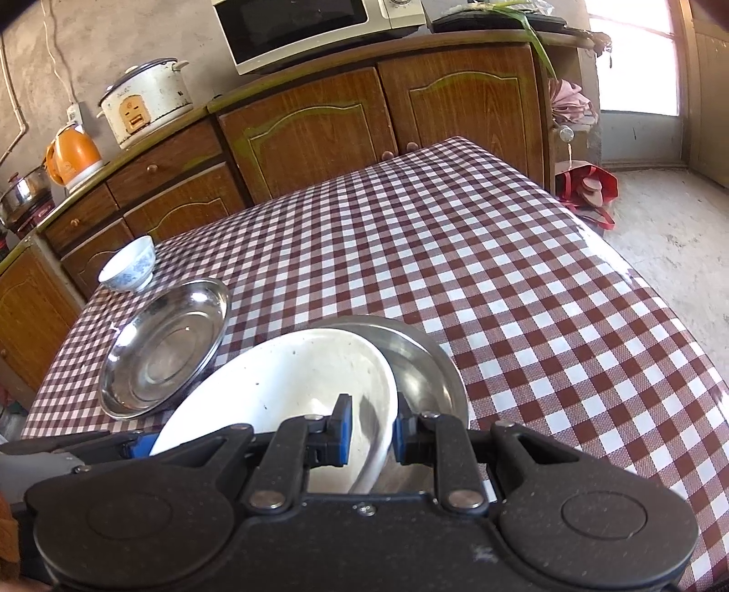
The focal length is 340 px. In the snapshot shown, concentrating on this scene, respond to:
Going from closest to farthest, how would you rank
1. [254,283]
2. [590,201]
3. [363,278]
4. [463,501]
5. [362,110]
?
1. [463,501]
2. [363,278]
3. [254,283]
4. [362,110]
5. [590,201]

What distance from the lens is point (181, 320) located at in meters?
0.404

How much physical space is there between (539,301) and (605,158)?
5.438ft

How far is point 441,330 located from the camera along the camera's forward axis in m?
0.287

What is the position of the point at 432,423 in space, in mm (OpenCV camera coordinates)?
(19, 30, 95)

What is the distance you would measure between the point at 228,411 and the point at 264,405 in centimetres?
2.2

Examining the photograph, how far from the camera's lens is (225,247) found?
0.532 meters

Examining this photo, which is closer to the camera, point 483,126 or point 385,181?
point 385,181

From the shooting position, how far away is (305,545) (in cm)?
4.5

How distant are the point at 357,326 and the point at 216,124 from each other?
0.699 meters

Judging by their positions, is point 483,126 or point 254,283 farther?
point 483,126

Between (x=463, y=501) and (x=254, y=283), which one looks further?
(x=254, y=283)

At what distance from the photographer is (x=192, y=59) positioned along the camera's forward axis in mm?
833

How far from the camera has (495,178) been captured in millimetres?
461

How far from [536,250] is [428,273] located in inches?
4.75

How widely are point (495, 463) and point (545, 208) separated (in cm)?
39.0

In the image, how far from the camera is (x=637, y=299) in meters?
0.237

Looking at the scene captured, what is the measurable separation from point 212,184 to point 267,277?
0.497 m

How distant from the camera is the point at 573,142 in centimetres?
98.9

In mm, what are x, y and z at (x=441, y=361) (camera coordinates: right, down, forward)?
(46, 25, 202)

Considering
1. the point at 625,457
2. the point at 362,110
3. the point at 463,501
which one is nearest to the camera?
the point at 463,501

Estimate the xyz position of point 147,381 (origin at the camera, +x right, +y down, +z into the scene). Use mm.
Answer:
(-264, 75, 344)

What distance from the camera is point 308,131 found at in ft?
2.194
